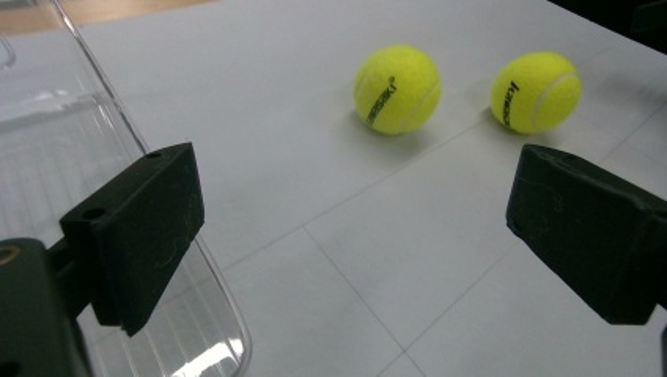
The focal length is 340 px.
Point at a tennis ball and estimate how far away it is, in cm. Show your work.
Position in the image: (397, 82)
Opposite edges: (397, 46), (397, 134)
Apparent span = 134 − 46 = 88 px
Real span ≈ 6.2 cm
Distance from the camera = focal length × real span ÷ apparent span = 340 × 6.2 ÷ 88 = 24.0 cm
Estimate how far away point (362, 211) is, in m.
0.227
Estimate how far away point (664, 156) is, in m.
0.316
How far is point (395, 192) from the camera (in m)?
0.241
